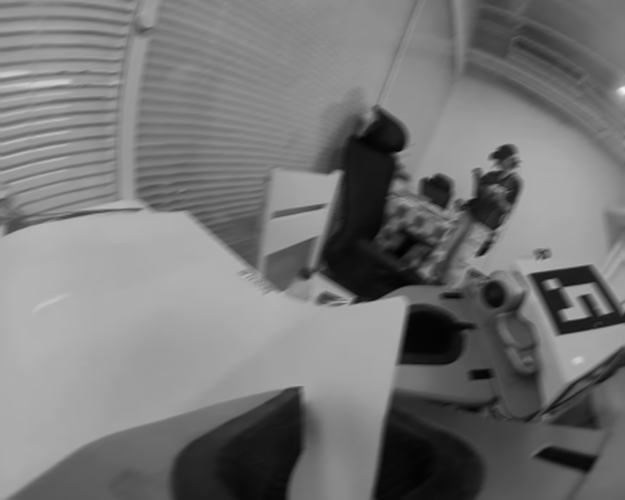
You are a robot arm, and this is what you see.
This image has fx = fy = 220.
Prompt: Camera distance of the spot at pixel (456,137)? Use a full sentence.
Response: The spot at pixel (456,137) sits 2.43 m from the camera.

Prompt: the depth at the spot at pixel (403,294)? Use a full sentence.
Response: Seen from the camera, the spot at pixel (403,294) lies at a depth of 0.16 m.

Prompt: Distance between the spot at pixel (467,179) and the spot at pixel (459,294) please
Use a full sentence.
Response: The direct distance between the spot at pixel (467,179) and the spot at pixel (459,294) works out to 3.15 m.

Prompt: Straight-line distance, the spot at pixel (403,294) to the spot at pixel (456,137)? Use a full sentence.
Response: The actual distance between the spot at pixel (403,294) and the spot at pixel (456,137) is close to 3.24 m.

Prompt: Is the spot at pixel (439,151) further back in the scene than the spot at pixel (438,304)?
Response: Yes

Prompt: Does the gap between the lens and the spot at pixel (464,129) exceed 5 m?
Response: No

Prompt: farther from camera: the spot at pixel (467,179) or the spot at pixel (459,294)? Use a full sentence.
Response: Of the two, the spot at pixel (467,179) and the spot at pixel (459,294), the farther is the spot at pixel (467,179).

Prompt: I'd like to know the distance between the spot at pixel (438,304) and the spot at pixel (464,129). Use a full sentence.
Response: The 3D distance between the spot at pixel (438,304) and the spot at pixel (464,129) comes to 3.29 m.

